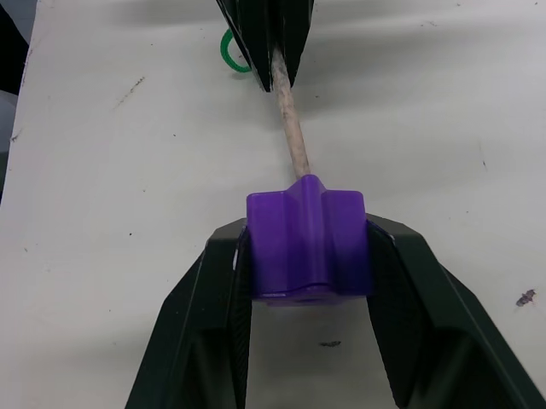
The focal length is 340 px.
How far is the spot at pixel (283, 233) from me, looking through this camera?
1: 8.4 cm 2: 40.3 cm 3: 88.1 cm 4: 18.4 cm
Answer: 1
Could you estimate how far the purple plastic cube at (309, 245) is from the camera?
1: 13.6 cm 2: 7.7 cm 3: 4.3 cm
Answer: 2
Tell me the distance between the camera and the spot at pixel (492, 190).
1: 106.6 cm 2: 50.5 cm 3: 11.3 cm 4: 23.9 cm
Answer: 3
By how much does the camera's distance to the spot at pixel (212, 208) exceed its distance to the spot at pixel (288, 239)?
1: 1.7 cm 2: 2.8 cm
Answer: 2
